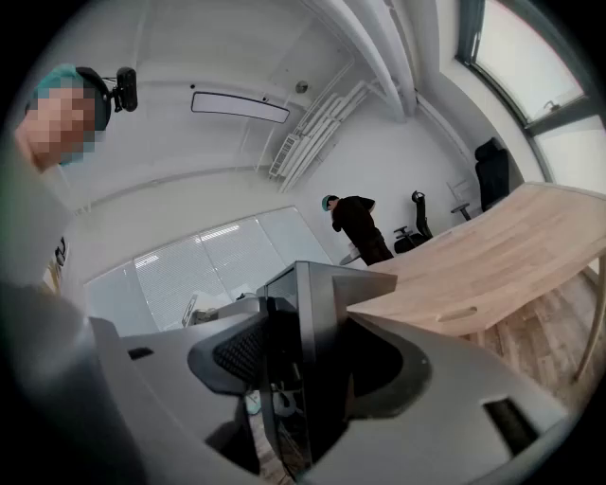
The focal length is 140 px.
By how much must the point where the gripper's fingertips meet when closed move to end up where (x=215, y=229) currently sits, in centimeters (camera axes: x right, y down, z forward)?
(-150.2, -28.3, 204.9)

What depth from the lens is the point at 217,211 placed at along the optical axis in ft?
7.495

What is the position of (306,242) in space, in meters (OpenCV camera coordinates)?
(0.008, -0.011, 3.135)

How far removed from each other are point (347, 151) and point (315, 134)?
26.90 inches

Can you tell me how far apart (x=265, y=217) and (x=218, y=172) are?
1374 millimetres

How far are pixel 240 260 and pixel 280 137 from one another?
253.2 centimetres

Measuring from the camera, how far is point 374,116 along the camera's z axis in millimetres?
1876

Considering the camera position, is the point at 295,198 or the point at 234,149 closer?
the point at 234,149

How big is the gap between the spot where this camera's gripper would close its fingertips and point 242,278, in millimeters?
2276

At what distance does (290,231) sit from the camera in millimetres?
3026

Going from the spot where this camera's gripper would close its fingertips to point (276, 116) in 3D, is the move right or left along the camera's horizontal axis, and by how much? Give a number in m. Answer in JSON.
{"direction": "left", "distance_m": 0.385}

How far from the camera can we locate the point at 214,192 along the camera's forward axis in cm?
237.2

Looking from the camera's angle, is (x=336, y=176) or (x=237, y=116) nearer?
(x=237, y=116)

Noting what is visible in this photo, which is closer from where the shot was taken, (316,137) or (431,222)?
(431,222)

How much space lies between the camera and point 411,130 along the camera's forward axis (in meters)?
1.600

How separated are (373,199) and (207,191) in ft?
10.096

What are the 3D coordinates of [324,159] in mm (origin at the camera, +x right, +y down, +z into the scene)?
(392, -1792, 2795)

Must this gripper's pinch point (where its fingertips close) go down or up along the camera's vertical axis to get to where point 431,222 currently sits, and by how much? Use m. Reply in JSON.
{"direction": "up", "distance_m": 0.400}

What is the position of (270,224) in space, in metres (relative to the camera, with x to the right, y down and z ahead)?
(-0.714, -0.372, 2.815)

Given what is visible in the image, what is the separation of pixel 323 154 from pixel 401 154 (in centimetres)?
156.5

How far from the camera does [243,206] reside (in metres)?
2.638

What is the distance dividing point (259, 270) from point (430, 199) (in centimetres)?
301.0

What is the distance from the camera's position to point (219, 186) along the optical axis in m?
2.467

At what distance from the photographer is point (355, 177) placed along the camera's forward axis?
2502 mm

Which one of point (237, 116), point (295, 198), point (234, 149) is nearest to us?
point (237, 116)

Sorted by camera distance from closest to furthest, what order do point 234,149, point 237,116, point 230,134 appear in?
point 237,116 → point 230,134 → point 234,149

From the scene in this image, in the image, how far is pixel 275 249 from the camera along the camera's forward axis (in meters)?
2.641
